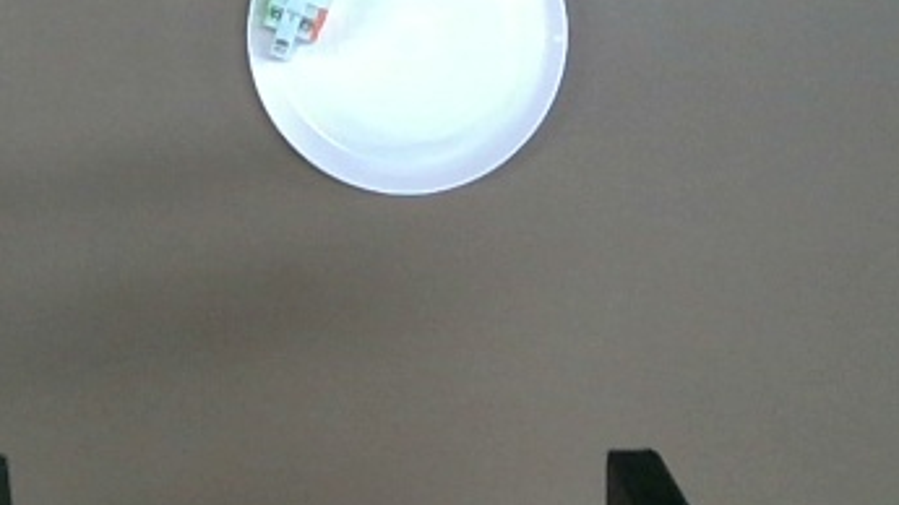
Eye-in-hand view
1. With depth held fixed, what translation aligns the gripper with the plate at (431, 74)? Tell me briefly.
4.8 cm right and 2.8 cm up should do it.
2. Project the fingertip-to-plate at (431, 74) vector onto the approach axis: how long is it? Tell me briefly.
Close to 44.0 cm.
